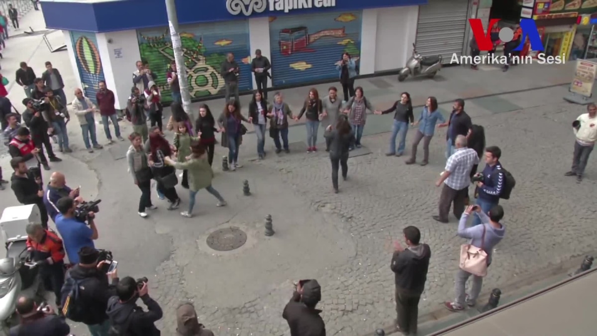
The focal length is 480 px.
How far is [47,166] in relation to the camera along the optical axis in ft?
36.6

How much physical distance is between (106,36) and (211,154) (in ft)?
18.9

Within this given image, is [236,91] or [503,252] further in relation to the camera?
[236,91]

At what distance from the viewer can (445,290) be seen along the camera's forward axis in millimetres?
7270

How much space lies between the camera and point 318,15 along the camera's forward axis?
15.9 metres

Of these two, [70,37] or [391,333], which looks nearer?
[391,333]

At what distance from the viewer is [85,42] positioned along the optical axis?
1412 centimetres

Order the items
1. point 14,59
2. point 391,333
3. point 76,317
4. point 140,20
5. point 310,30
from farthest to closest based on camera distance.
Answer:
point 14,59
point 310,30
point 140,20
point 391,333
point 76,317

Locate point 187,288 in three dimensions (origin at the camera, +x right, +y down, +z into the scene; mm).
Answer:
(-1721, 1863, 7359)

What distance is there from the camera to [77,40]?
14.3 metres

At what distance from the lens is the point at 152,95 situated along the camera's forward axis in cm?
1195

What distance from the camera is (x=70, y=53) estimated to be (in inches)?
579

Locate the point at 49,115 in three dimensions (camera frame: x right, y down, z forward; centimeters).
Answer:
(-582, -123, 1109)

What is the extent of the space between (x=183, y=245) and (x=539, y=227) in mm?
6495

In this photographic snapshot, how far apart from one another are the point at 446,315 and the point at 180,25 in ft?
37.2

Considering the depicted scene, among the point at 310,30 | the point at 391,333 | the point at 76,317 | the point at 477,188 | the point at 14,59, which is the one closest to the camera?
the point at 76,317

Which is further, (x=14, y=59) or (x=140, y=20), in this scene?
(x=14, y=59)

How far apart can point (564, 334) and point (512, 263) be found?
3355 millimetres

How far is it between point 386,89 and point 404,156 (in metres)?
5.48

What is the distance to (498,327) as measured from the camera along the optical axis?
15.8 feet

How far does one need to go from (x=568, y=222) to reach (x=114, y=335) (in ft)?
26.6

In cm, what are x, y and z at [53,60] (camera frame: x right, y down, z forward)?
(-1069, -467, 2078)

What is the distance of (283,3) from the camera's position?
14.9 metres
